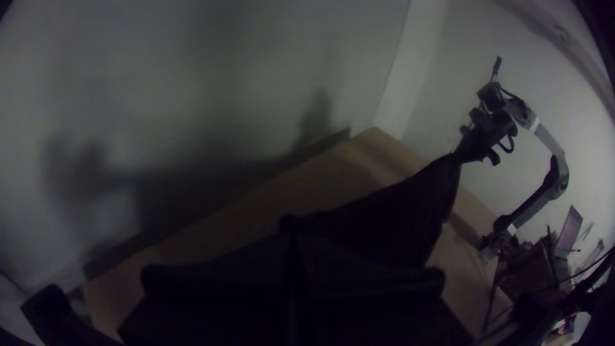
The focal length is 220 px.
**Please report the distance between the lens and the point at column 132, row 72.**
12 inches, roughly.

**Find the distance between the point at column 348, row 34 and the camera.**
Maybe 25 inches.

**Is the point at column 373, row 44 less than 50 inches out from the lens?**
yes

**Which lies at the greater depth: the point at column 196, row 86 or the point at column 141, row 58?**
The point at column 196, row 86.

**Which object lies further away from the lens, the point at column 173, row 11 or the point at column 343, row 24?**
The more distant is the point at column 343, row 24.

